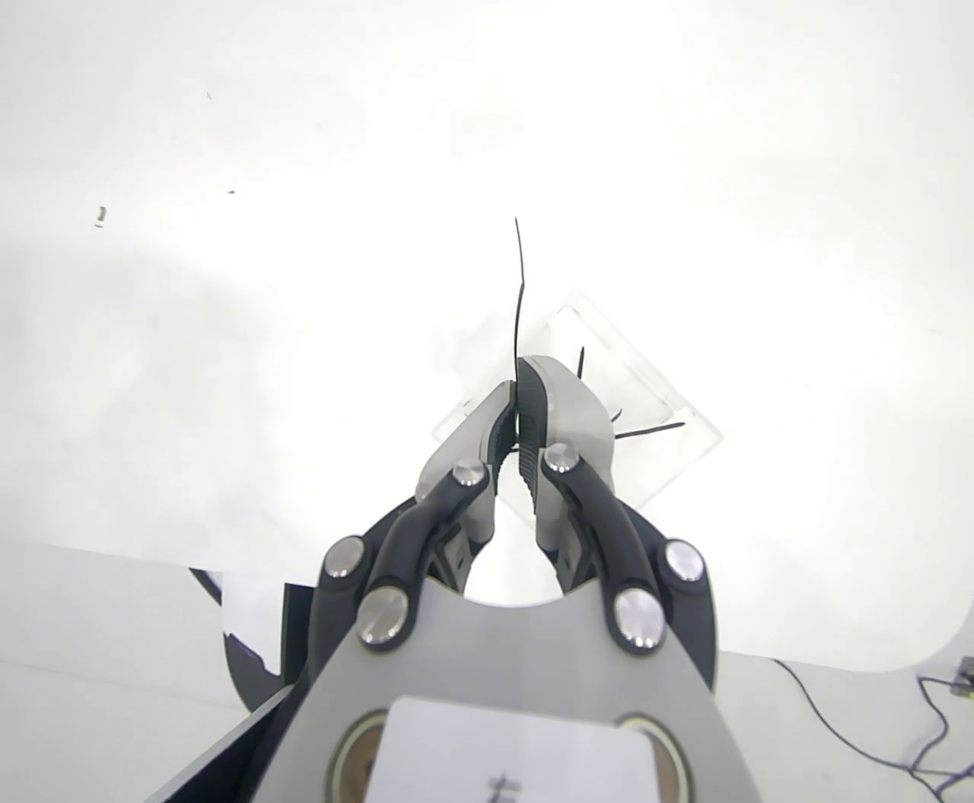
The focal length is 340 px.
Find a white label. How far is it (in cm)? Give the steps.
Position in the image: (437, 751)
Edges: (379, 750), (651, 750)
Span in pixels = 651 - 379 = 272 px
True span ≈ 3.4 cm
Distance = focal length × true span / span in pixels = 340 × 3.4 / 272 = 4.2 cm
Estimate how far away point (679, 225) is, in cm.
17.7
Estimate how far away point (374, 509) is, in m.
0.21
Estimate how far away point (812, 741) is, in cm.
97.7
